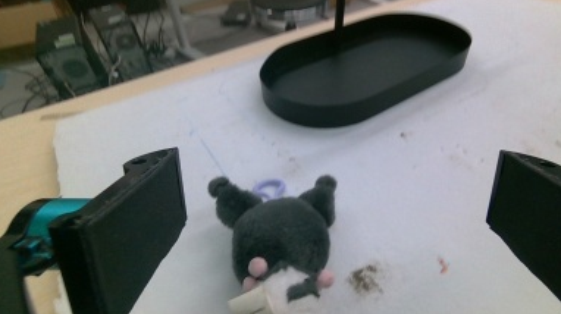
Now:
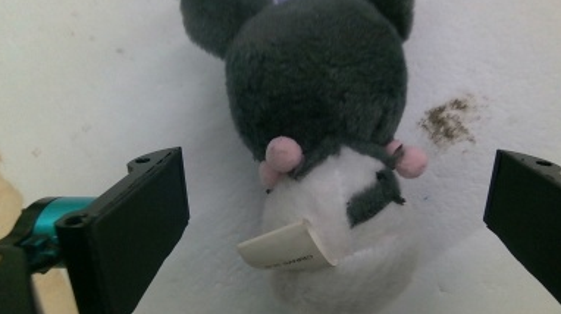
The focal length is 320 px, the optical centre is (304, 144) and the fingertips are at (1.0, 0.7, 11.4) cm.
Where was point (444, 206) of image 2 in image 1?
out of view
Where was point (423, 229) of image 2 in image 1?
out of view
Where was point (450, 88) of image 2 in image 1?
[365, 258]
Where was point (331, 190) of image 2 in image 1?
[278, 287]
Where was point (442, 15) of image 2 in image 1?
[359, 218]
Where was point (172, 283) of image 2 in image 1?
out of view
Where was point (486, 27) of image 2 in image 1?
[384, 225]
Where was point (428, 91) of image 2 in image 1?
[352, 260]
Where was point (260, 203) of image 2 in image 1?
out of view
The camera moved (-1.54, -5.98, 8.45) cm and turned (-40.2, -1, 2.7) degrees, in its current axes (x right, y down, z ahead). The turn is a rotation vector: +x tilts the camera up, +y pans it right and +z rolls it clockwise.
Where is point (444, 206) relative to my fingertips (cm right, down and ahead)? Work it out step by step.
In image 1: out of view, so can't triangulate
Estimated depth ≈ 12.9 cm
Right of the camera = (x − centre x) × depth ÷ focal length = (444 − 304) × 12.9 ÷ 320 = 5.6 cm
Down from the camera = (y − centre y) × depth ÷ focal length = (206 − 144) × 12.9 ÷ 320 = 2.5 cm
Offset = (right, down, depth) − fingertips = (5.6, 2.5, 12.9) − (1.0, 0.7, 11.4) = (4.6, 1.8, 1.5) cm
Between the fingers? no
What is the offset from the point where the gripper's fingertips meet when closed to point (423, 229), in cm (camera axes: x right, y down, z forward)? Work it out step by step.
In image 1: out of view, so can't triangulate
Estimated depth ≈ 12.9 cm
Right of the camera = (x − centre x) × depth ÷ focal length = (423 − 304) × 12.9 ÷ 320 = 4.8 cm
Down from the camera = (y − centre y) × depth ÷ focal length = (229 − 144) × 12.9 ÷ 320 = 3.4 cm
Offset = (right, down, depth) − fingertips = (4.8, 3.4, 12.9) − (1.0, 0.7, 11.4) = (3.8, 2.7, 1.5) cm
Between the fingers? no
